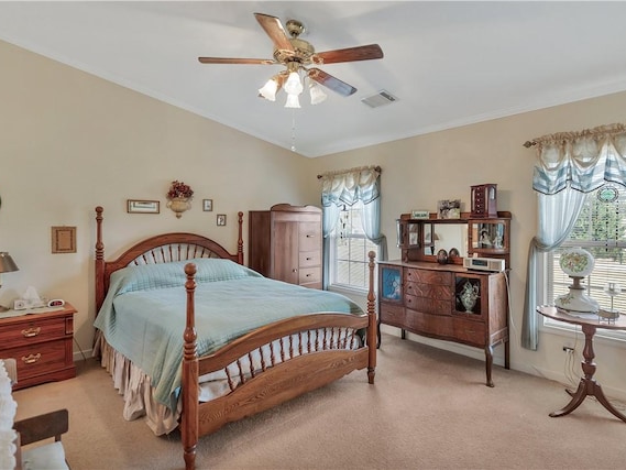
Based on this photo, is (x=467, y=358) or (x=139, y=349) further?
(x=467, y=358)

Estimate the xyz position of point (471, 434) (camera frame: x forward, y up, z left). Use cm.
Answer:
(239, -137, -109)

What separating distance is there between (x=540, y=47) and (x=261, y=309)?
2832 millimetres

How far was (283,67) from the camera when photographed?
321cm

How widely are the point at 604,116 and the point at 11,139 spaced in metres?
5.28

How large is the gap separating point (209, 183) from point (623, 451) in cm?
463

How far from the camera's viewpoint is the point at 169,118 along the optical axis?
4329mm

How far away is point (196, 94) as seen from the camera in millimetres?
4083

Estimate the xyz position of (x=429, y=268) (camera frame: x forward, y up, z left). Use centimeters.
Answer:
(352, -33, -118)

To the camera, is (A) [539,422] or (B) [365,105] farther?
(B) [365,105]

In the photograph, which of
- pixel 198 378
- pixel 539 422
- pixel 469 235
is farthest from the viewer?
pixel 469 235

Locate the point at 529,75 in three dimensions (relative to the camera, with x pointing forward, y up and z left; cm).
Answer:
(285, 132, -179)

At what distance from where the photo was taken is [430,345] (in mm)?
4107

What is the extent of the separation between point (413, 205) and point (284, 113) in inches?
75.5

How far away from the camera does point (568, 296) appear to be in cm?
272

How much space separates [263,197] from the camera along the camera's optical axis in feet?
17.1

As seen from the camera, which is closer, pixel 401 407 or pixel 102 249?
pixel 401 407

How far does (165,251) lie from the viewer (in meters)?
4.35

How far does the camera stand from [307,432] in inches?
96.3

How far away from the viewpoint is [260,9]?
249 cm

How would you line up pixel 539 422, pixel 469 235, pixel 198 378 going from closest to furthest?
pixel 198 378
pixel 539 422
pixel 469 235

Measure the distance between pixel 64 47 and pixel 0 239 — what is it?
189 cm

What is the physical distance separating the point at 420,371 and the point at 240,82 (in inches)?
134
